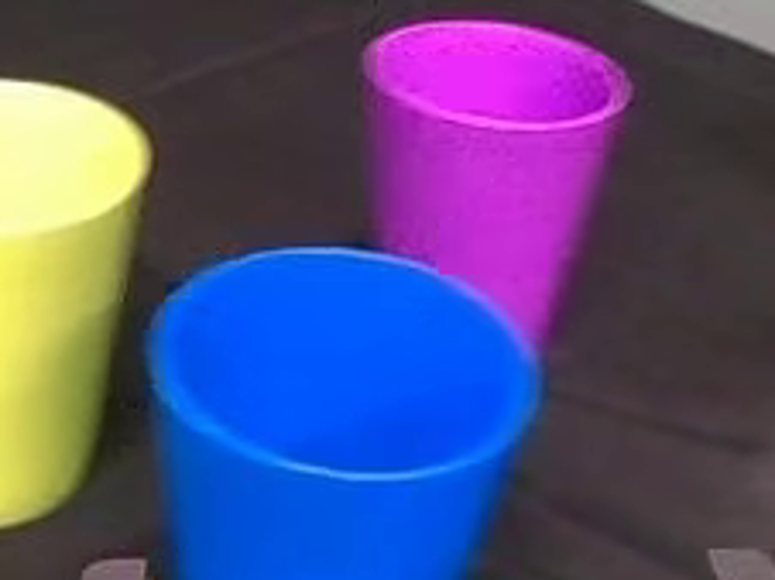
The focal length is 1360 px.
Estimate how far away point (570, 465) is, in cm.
33.2
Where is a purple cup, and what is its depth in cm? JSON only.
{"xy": [447, 190], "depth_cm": 31.8}
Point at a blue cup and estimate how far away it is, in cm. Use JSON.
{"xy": [348, 396], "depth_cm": 26.0}
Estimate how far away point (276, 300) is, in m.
0.248
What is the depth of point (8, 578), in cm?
27.9
